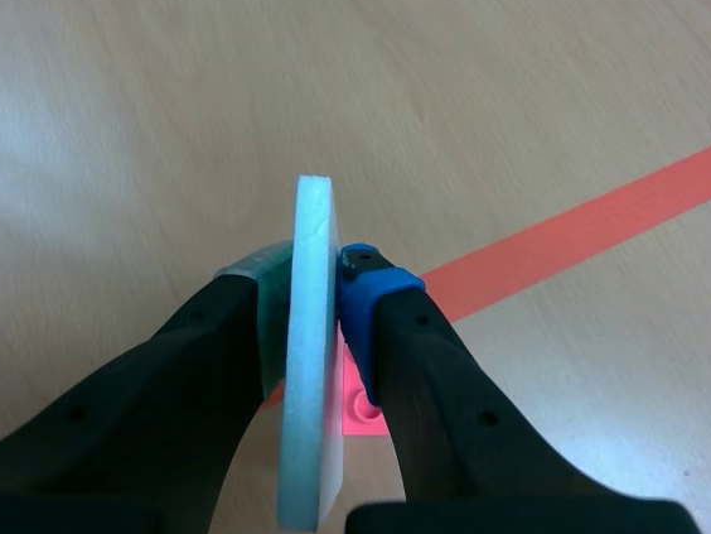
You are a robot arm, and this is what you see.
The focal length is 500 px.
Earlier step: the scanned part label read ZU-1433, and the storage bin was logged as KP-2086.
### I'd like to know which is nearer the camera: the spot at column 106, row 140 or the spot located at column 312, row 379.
the spot located at column 312, row 379

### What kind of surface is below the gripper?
It is a light wood-grain surface with a red stripe across it.

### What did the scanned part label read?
ZU-1433

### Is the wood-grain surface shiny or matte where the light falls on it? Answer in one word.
Shiny

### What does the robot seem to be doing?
gripping a thin, pale object

